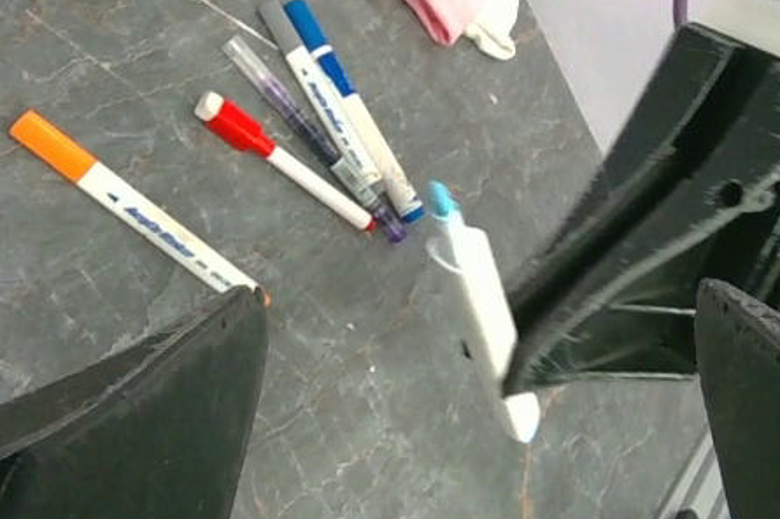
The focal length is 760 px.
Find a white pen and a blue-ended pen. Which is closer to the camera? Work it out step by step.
White pen: pixel (458, 249), depth ≈ 16.3 cm
Blue-ended pen: pixel (397, 186), depth ≈ 43.5 cm
Depths: 16.3 < 43.5
Answer: white pen
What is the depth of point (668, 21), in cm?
70.4
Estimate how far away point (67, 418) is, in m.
0.08
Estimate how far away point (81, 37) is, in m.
0.33
